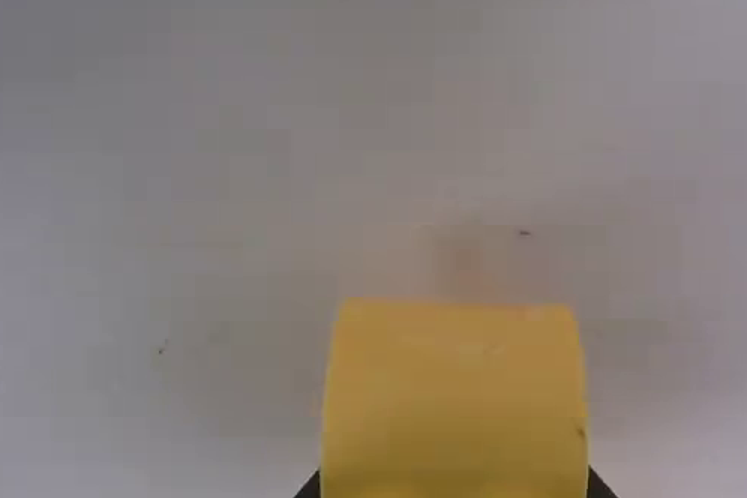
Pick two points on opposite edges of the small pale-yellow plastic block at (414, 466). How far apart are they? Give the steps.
Physical size ≈ 3.3 cm
Endpoints: (321, 466), (587, 466)
Size in the image = 587 - 321 = 266 px
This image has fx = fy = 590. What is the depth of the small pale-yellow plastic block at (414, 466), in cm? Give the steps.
Depth = focal length * physical size / size in the image = 590 * 3.3 / 266 = 7.3 cm
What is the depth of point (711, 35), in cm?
8.5
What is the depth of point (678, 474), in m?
0.127
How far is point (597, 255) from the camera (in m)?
0.100
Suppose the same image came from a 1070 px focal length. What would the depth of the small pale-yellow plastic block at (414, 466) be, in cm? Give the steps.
Depth = focal length * physical size / size in the image = 1070 * 3.3 / 266 = 13.3 cm
